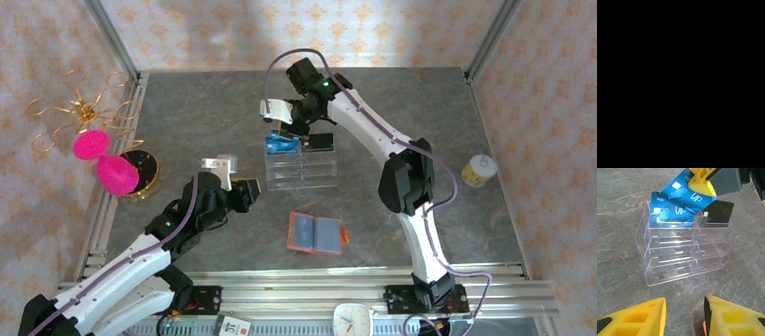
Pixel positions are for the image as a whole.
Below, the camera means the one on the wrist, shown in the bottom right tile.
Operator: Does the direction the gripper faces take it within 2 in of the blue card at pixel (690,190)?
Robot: No.
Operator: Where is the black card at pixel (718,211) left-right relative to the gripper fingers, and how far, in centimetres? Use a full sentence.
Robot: Compared with the fingertips, the black card at pixel (718,211) sits off to the side by 6.7 cm right.
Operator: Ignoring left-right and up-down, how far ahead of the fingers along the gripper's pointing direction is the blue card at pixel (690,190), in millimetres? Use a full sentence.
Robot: Ignoring sideways offset, the blue card at pixel (690,190) is ahead of the fingertips along the gripper's pointing direction by 143 mm.
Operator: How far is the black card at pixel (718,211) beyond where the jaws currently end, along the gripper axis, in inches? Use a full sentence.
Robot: The approach-axis offset between the TCP and the black card at pixel (718,211) is 8.7 in.
